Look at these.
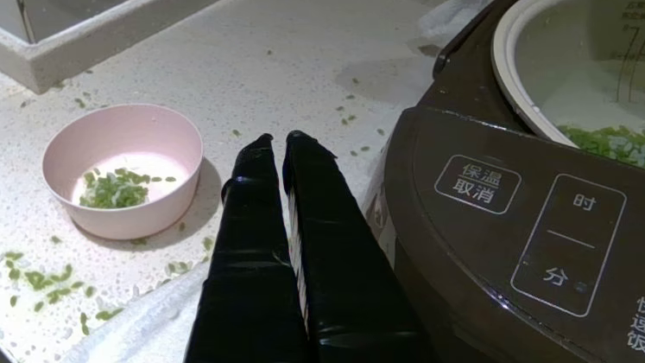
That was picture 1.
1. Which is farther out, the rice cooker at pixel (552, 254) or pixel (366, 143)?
pixel (366, 143)
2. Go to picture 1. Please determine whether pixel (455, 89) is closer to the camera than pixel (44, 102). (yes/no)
yes
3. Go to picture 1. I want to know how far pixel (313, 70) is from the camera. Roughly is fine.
around 565 mm
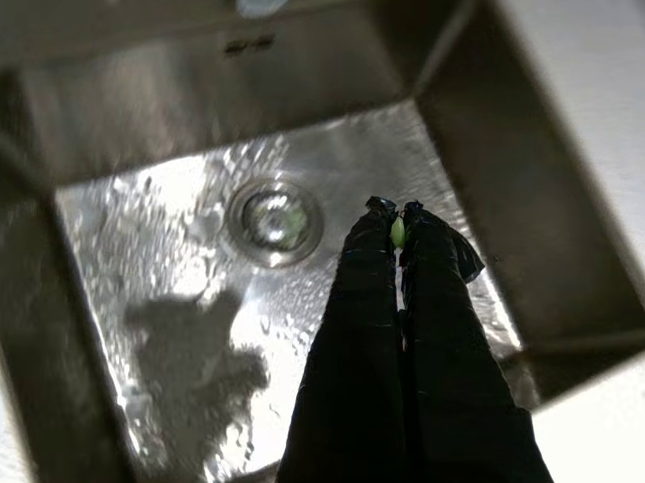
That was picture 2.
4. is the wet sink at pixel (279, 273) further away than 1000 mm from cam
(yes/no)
no
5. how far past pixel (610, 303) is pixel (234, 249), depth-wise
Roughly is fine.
around 139 mm
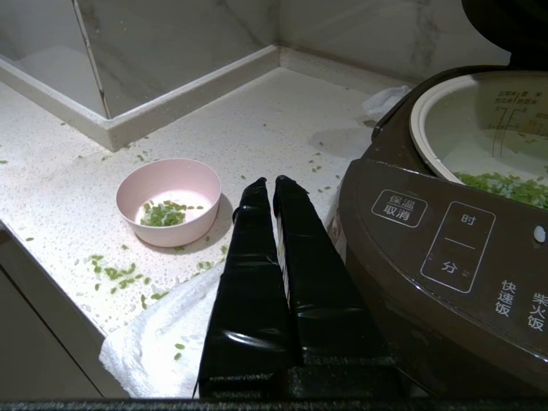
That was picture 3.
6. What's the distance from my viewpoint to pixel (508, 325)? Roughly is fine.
around 140 mm
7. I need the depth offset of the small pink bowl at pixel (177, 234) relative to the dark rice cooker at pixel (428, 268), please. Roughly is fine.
around 216 mm
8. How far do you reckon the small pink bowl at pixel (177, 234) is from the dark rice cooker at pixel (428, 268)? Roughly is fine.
around 271 mm
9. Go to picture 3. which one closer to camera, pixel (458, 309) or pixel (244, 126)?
pixel (458, 309)
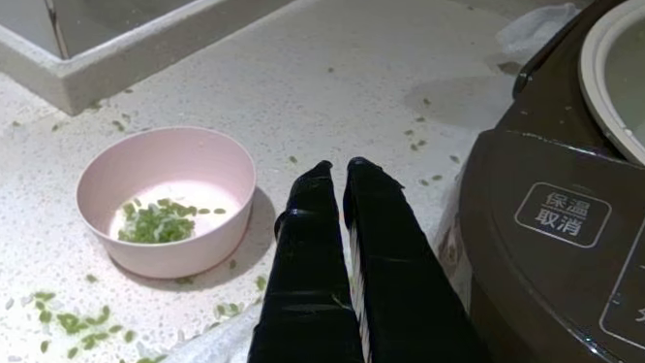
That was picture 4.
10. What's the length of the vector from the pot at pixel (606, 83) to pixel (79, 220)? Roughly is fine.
around 347 mm
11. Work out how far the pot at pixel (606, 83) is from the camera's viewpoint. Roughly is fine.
around 294 mm
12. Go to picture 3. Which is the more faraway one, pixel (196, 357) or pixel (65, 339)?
pixel (65, 339)
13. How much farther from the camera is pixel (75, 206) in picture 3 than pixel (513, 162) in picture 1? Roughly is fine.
256 mm
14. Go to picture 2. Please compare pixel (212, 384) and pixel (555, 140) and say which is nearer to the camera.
pixel (555, 140)
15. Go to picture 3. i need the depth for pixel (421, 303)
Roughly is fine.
around 151 mm
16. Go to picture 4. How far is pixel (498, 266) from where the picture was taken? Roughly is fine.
around 168 mm
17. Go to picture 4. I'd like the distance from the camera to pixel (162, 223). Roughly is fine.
around 426 mm
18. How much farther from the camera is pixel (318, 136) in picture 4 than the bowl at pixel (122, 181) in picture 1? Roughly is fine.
95 mm
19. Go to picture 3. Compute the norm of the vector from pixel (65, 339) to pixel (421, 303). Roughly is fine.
around 702 mm
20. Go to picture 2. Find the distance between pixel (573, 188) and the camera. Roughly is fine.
around 477 mm
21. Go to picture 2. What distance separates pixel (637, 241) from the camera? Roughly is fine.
around 468 mm
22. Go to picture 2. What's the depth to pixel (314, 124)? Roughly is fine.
around 647 mm
